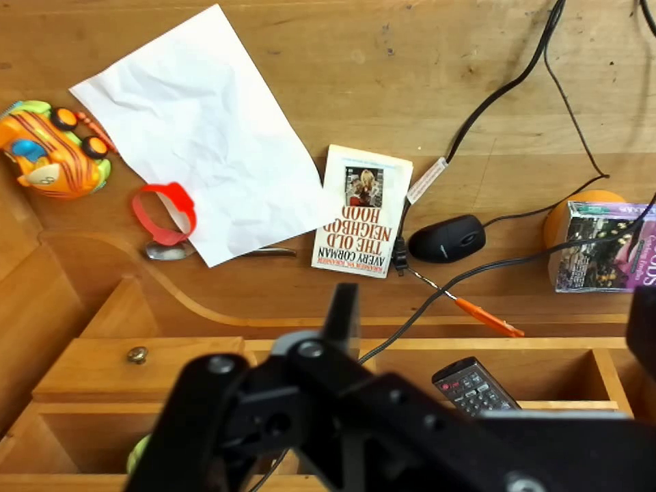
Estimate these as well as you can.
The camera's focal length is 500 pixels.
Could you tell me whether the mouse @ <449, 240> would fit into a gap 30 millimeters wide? no
